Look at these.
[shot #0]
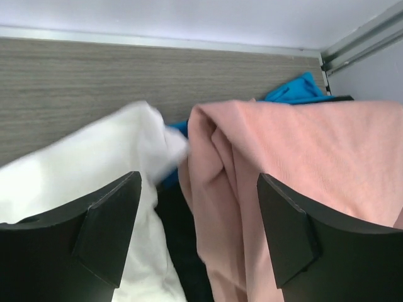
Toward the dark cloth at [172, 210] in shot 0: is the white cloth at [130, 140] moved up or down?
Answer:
Down.
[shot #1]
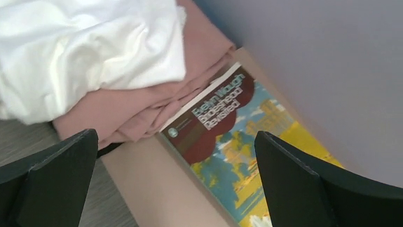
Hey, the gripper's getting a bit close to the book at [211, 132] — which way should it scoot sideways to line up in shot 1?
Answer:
Right.
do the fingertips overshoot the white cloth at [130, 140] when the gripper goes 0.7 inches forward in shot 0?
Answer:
No.
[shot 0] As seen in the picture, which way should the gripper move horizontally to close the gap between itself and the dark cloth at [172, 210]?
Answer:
Left.
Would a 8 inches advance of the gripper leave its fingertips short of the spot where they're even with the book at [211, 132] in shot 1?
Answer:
No.
